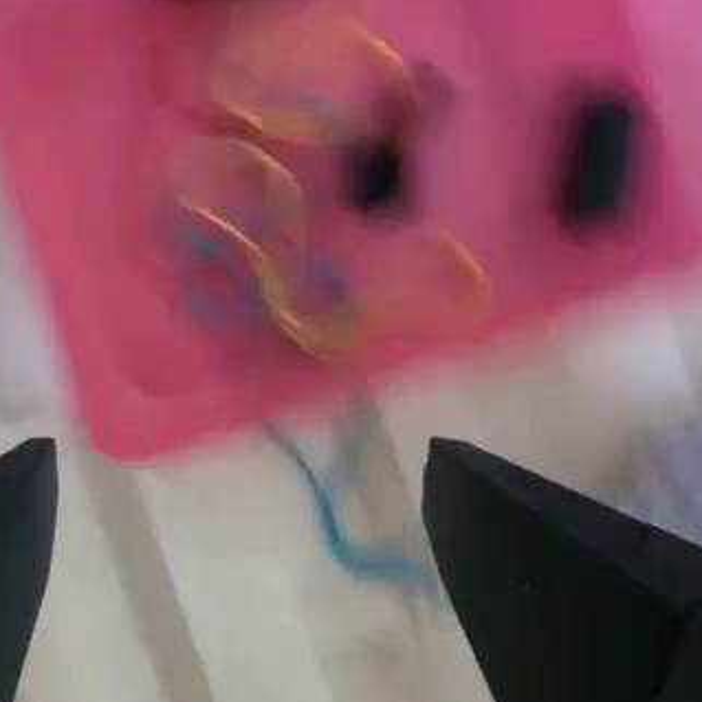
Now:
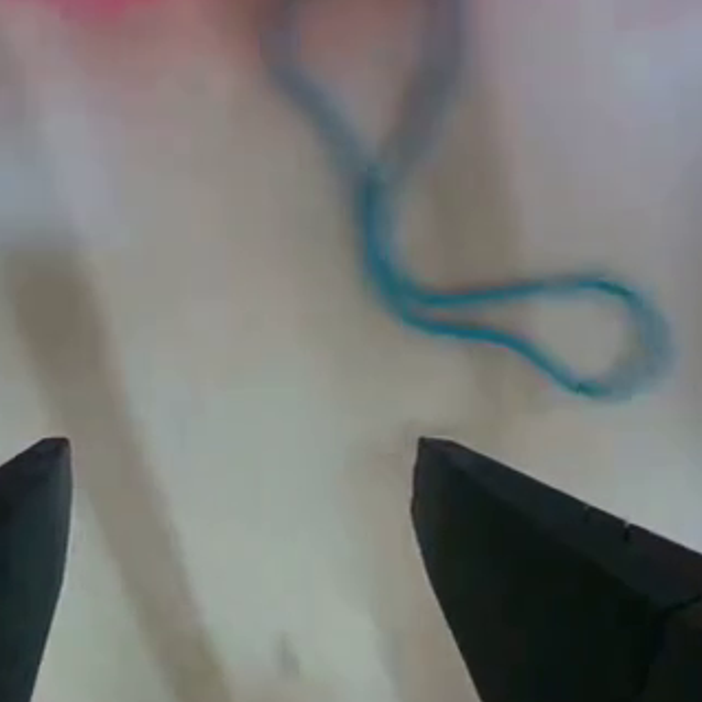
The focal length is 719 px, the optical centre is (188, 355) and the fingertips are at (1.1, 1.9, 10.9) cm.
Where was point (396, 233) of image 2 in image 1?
[343, 514]
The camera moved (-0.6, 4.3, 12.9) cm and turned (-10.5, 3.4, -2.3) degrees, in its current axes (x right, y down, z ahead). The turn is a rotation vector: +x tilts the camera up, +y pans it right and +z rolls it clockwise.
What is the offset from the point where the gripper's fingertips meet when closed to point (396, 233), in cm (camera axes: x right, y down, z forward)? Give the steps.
Same point in image 1: (343, 514)
Lens distortion: small
Without the rotation = (343, 514) rotated by (10.5, -3.4, 2.3) degrees = (292, 384)
Disparity in y = 384 - 233 = 151 px
Pixels from centre = 384 - 355 = 29 px
Depth = (focal length · move down - pixels from centre · move ahead) / disparity = (719 · 4.3 - 29 · 12.9) / 151 = (3091.7 - 374.1) / 151 = 2717.6 / 151 = 18.0 cm
Right of the camera = (x - centre x) · depth / focal length = (396 - 188) · 18.0 / 719 = 5.2 cm
Down from the camera = (y - centre y) · depth / focal length = (233 - 355) · 18.0 / 719 = -3.1 cm
From the fingertips = (right, down, depth) - fingertips = (5.2, -3.1, 18.0) - (1.1, 1.9, 10.9) = (4.1, -5.0, 7.1) cm
If I closed now, would that point be between the fingertips? no
